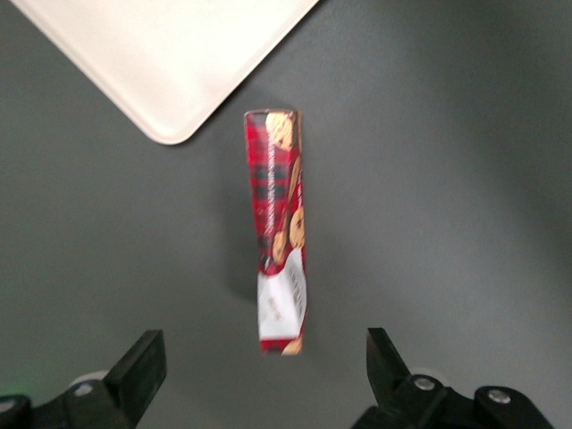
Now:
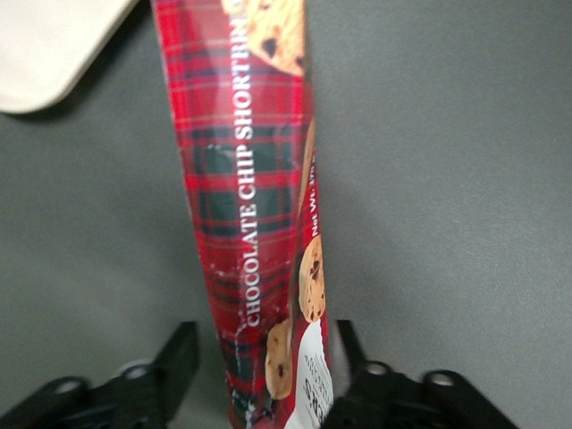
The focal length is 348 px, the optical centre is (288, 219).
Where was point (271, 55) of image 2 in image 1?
[281, 144]
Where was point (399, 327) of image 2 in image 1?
[346, 252]
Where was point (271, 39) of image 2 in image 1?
[281, 139]
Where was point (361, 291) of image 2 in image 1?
[327, 232]
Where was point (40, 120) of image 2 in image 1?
[180, 144]
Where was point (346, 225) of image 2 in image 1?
[320, 199]
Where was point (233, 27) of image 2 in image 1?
[274, 134]
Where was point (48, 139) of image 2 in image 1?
[183, 153]
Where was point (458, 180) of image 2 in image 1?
[375, 179]
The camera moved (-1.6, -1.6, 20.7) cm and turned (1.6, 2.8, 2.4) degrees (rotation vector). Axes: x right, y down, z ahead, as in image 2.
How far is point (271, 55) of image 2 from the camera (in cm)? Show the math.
Match in image 1: (281, 144)
Lens distortion: small
Corrected for the turn = (281, 144) rotated by (-1.6, -2.8, -2.4) degrees = (261, 155)
Parallax in y = 155 − 55 = 100 px
Pixels from centre = 155 − 219 = -64 px
Depth = (focal length × move down − pixels from centre × move ahead) / parallax = (348 × (-1.6) − (-64) × 20.7) / 100 = (-556.8 − (-1324.8)) / 100 = 768 / 100 = 7.7 cm
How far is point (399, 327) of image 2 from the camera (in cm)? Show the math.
Match in image 1: (346, 252)
Lens distortion: small
Corrected for the turn = (346, 252) rotated by (-1.6, -2.8, -2.4) degrees = (330, 259)
Parallax in x = 330 − 399 = -69 px
Pixels from centre = 330 − 288 = 42 px
Depth = (focal length × move right − pixels from centre × move ahead) / parallax = (348 × (-1.6) − 42 × 20.7) / (-69) = (-556.8 − 869.4) / (-69) = -1426.2 / (-69) = 20.7 cm
